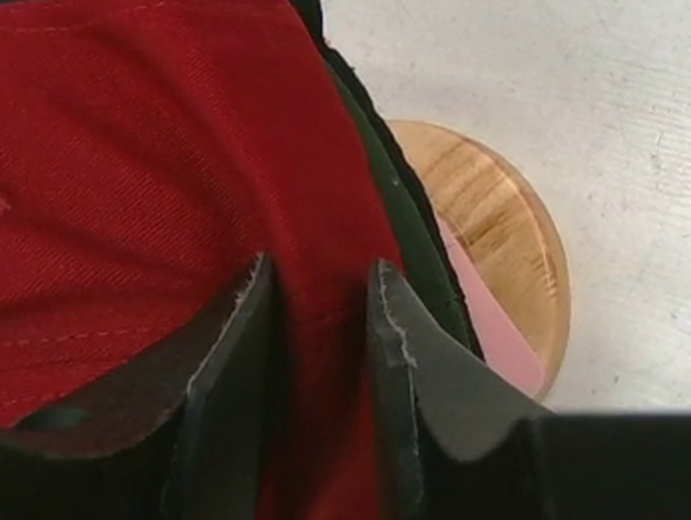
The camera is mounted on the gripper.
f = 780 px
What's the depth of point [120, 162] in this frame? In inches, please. About 5.5 in from the camera.
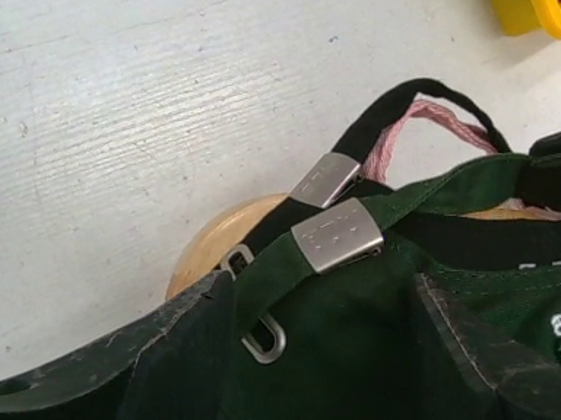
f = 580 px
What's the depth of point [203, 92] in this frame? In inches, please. About 13.9 in from the camera.
